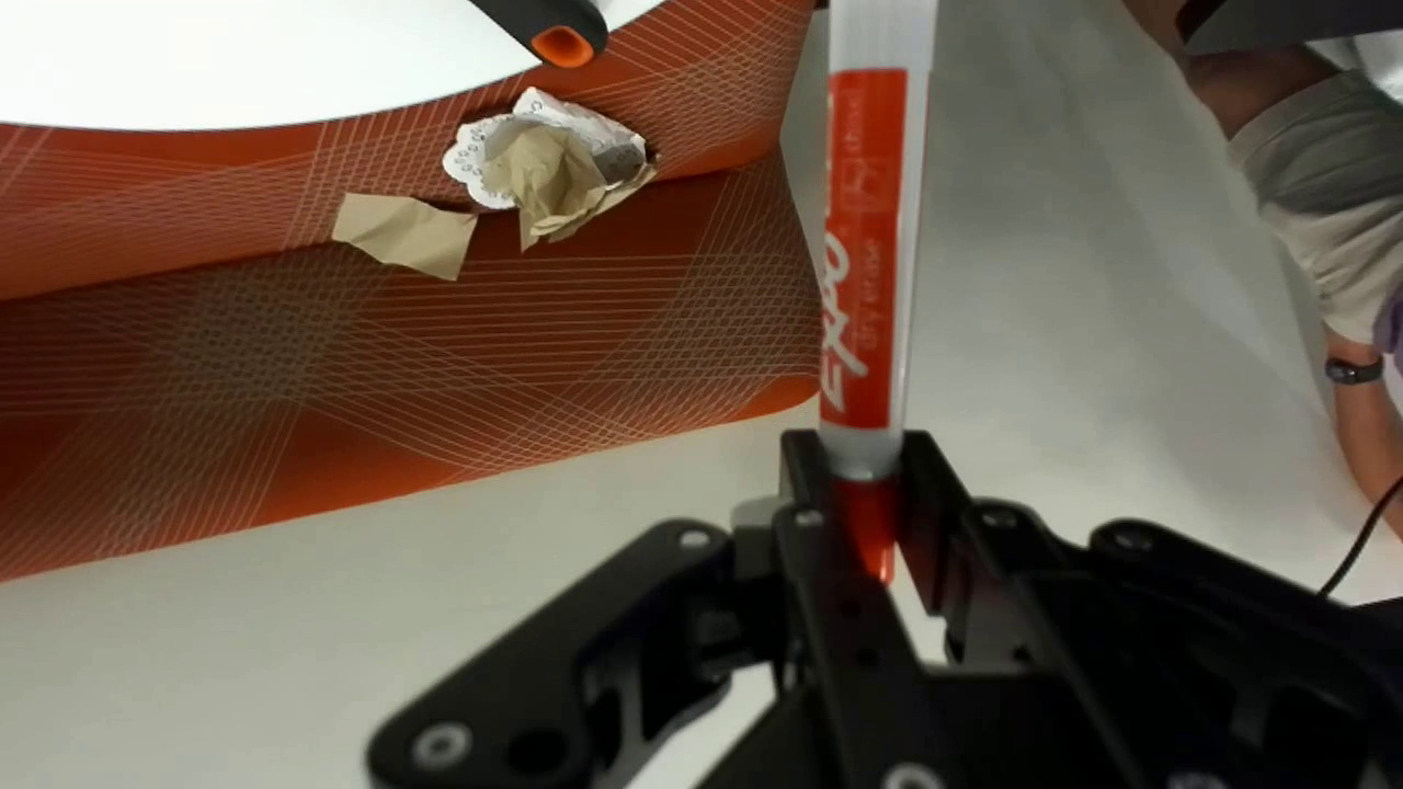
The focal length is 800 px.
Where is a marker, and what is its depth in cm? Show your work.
Position in the image: (871, 253)
Endpoints: (822, 288), (911, 290)
Size in pixels = √((911 − 822)² + (290 − 288)²) = 89 px
Actual size ≈ 1.7 cm
Distance from the camera = focal length × actual size / size in pixels = 800 × 1.7 / 89 = 15.3 cm
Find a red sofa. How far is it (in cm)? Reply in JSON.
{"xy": [437, 351], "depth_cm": 110.2}
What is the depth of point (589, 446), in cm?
114.9
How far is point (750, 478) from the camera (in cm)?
123.2
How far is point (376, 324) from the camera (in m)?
1.096
